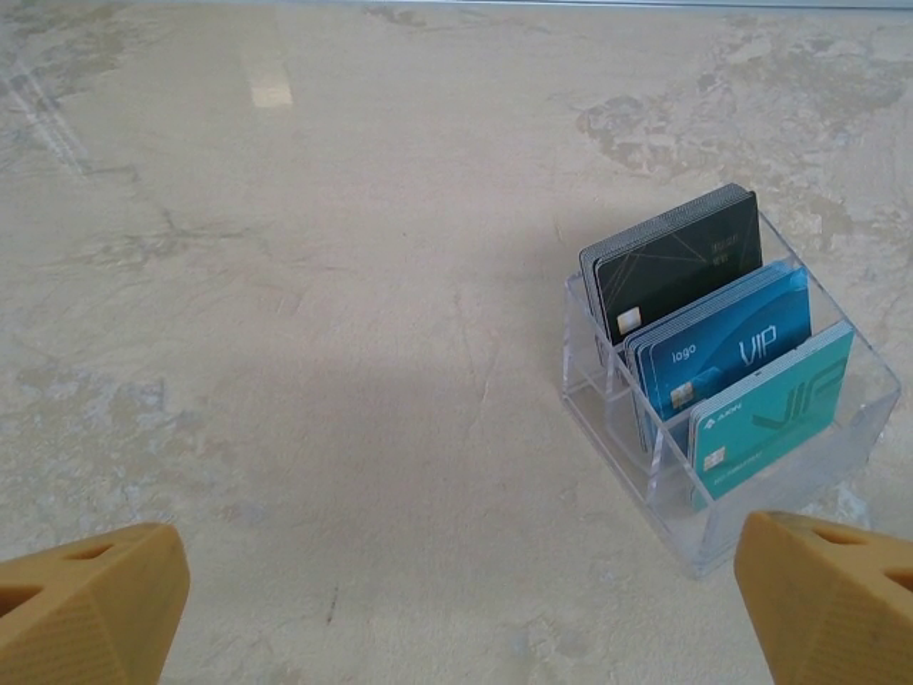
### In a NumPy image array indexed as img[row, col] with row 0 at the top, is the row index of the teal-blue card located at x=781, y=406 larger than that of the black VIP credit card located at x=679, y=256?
yes

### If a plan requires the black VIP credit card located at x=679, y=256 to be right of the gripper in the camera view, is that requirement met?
yes

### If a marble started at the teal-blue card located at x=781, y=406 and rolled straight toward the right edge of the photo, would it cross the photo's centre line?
no

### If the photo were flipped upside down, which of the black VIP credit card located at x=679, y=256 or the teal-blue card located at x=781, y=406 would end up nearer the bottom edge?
the black VIP credit card

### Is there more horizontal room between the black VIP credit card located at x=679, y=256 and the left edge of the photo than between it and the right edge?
yes

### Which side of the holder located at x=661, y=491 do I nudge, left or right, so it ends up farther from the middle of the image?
left

